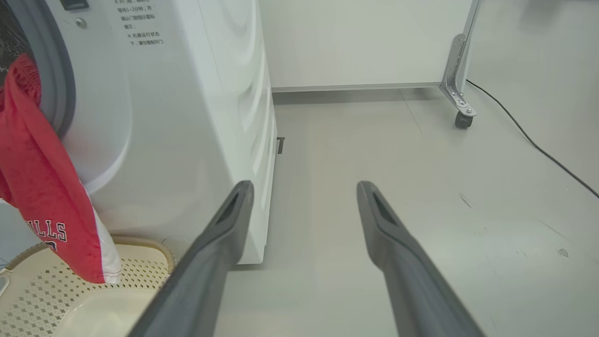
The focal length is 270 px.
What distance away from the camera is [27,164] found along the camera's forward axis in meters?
0.285

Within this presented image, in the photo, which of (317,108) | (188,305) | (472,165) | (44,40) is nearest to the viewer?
(188,305)

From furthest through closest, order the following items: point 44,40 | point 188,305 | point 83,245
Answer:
point 83,245 > point 44,40 > point 188,305

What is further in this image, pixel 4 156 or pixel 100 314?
pixel 100 314

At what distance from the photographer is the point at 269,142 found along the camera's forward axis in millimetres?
694

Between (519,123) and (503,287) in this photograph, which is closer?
(503,287)

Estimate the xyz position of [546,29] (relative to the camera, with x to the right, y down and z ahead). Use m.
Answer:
(1.487, -0.836, 1.586)

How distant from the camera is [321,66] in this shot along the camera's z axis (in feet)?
2.969

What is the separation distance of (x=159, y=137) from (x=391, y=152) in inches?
25.60

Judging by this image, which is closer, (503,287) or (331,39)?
(503,287)

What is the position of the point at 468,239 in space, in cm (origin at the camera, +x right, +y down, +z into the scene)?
(35.4, 14.9, 54.5)

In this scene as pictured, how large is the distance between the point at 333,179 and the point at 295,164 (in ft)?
0.414

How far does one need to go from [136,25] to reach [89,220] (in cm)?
25.5

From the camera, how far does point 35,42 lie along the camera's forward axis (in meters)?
0.239

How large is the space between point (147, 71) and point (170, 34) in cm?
4.3

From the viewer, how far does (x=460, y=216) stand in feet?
1.943

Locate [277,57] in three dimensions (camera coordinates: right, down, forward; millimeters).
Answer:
(-76, -365, 893)

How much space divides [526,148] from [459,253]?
464 millimetres

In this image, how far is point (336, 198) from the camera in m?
0.662

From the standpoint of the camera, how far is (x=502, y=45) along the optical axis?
4.629 ft

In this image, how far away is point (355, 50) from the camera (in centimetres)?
87.1

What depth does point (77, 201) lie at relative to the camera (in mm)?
316

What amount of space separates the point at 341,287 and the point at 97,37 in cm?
50.0
